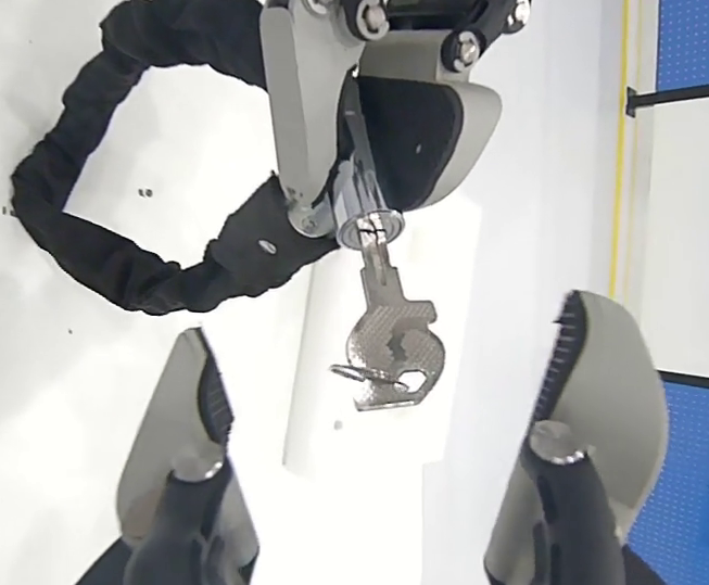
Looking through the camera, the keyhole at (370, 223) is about 14.0 centimeters away.
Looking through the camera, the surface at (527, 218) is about 198.1 centimeters away.
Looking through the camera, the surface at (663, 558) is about 282.1 centimeters away.
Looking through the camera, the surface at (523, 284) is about 201.4 centimeters away.
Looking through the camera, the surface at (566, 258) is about 226.6 centimeters away.
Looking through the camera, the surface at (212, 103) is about 40.4 centimeters away.
